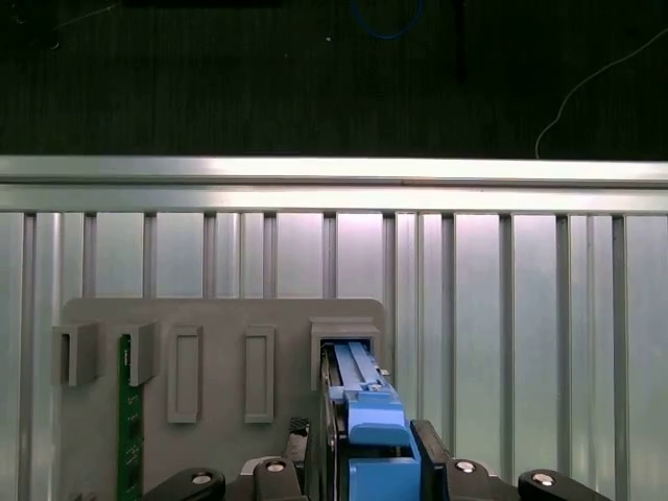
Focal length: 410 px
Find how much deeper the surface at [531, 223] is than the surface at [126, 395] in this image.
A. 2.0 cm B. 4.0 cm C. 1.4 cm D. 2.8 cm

B.

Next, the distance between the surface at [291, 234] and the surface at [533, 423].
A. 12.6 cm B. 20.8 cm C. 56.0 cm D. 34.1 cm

B.

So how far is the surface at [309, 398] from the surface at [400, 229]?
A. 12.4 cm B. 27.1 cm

A.

